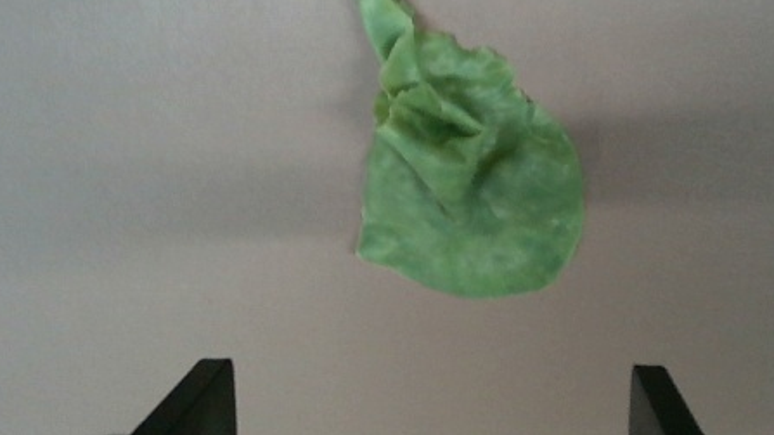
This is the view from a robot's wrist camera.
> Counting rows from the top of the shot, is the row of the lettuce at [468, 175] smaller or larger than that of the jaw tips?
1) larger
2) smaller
2)
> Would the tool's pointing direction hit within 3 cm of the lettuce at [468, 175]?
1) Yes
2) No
2)
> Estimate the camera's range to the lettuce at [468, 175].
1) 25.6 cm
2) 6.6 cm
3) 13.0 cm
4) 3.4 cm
1)
